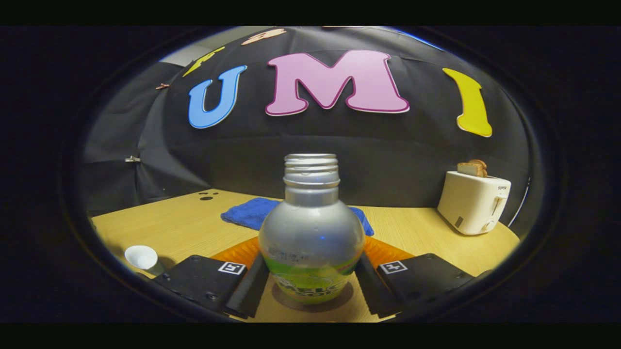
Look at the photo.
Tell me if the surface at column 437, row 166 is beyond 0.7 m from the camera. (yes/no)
no
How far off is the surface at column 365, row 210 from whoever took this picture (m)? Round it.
About 0.43 m.
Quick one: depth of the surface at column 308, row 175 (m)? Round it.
Close to 0.08 m.
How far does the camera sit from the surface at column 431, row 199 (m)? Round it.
0.38 m from the camera.
